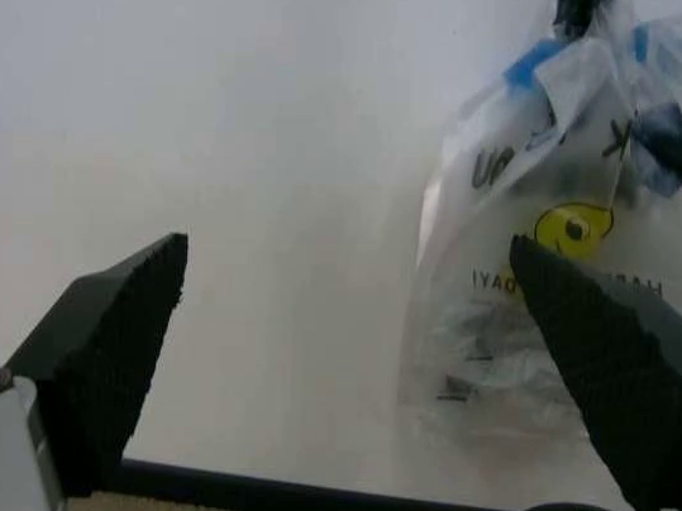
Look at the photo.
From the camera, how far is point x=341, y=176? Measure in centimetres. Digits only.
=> 52.0
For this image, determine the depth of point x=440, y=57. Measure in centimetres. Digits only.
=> 48.4
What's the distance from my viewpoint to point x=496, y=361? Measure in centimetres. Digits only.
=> 51.6
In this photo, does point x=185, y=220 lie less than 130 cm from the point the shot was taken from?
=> Yes.
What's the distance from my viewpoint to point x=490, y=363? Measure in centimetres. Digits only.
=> 51.4
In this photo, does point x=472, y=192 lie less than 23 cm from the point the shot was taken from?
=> No.
